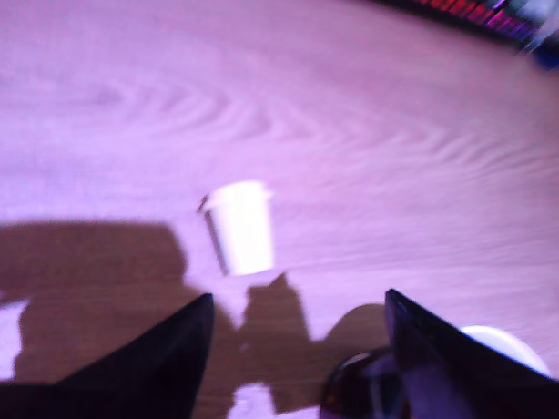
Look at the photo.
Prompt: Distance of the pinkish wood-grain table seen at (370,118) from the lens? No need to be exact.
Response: 29 centimeters

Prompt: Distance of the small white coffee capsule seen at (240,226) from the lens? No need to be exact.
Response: 19 centimeters

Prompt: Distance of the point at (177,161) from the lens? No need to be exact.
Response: 22 centimeters

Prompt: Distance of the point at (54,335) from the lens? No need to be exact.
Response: 17 centimeters

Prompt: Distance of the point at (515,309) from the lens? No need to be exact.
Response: 29 centimeters

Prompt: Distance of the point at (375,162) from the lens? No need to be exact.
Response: 28 centimeters

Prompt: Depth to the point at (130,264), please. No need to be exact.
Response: 19 centimeters

